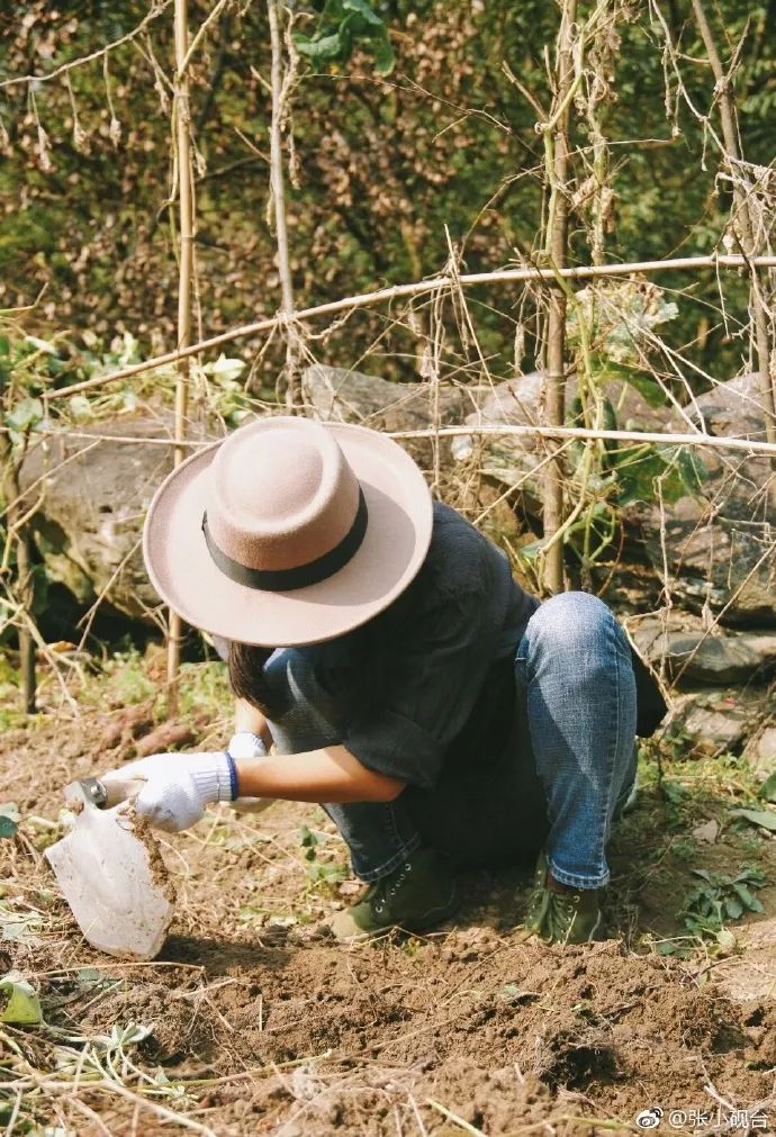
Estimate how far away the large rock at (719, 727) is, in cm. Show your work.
Opposite edges: (664, 726), (775, 725)
Physical size ≈ 29.4 cm
Size in the image = sqrt((775 - 664)^2 + (726 - 725)^2) = 111 px
Focal length ≈ 1290 px
Depth = focal length * physical size / size in the image = 1290 * 29.4 / 111 = 341.7 cm
